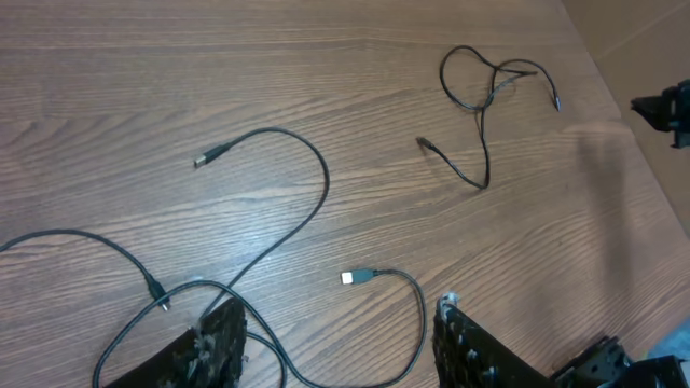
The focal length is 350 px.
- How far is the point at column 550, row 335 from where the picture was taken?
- Around 53.4 cm
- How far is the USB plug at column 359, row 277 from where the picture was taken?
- Around 44.0 cm
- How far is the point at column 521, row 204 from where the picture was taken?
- Around 60.1 cm
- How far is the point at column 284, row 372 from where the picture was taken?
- Around 37.5 cm
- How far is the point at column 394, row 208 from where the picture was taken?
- Around 49.7 cm
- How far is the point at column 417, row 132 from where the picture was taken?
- Around 56.1 cm
